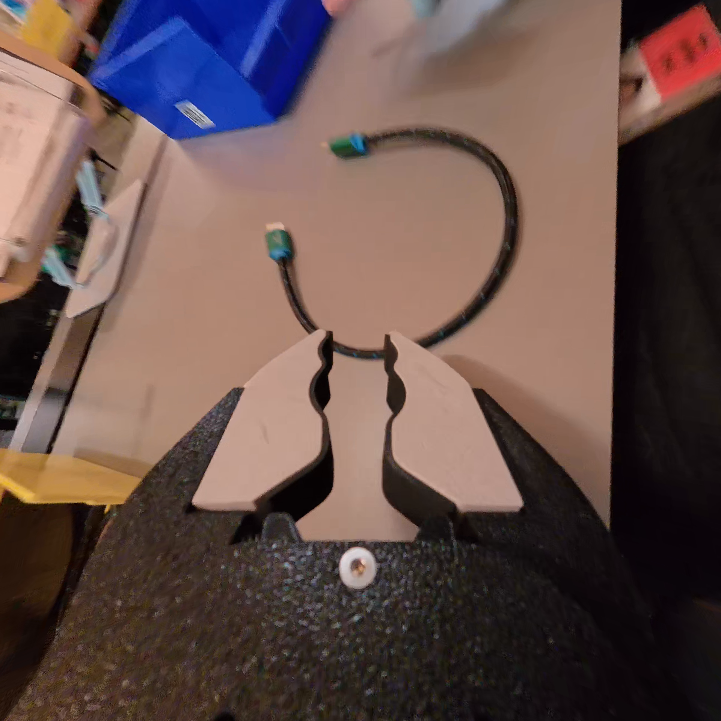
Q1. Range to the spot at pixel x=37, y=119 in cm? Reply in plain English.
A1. The depth is 36.9 cm.

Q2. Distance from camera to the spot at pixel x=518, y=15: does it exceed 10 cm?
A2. Yes

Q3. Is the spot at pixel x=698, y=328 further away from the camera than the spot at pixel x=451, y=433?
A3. Yes

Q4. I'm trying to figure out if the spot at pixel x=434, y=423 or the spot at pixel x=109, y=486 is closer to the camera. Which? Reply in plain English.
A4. the spot at pixel x=434, y=423

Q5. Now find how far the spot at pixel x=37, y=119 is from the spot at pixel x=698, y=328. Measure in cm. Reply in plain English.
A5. approx 66.8 cm

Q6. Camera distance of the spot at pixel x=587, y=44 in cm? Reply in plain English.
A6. It's 17.7 cm away.

